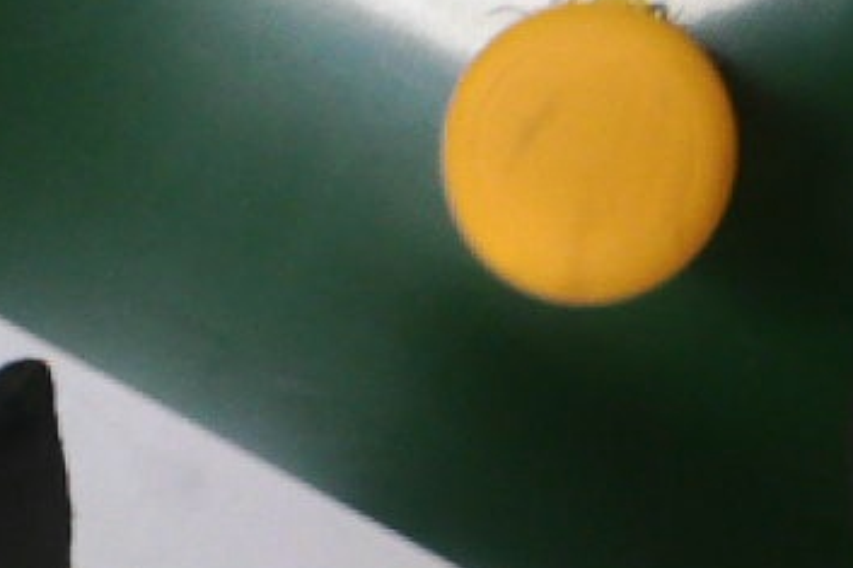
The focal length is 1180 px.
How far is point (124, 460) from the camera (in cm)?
31.3
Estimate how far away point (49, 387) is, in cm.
11.1
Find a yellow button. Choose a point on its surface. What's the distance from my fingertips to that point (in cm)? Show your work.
Where the fingertips would meet: pixel (467, 436), depth ≈ 11.7 cm
Yellow button: pixel (588, 141), depth ≈ 13.9 cm
Ahead = object depth - fingertip depth = 13.9 - 11.7 = 2.2 cm
Right of the fingertips ≈ 1.4 cm
Down from the fingertips ≈ -2.9 cm
Distance = sqrt(ahead^2 + right^2 + down^2) = sqrt(2.2^2 + 1.4^2 + (-2.9)^2) = 3.9 cm
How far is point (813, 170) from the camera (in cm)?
20.7
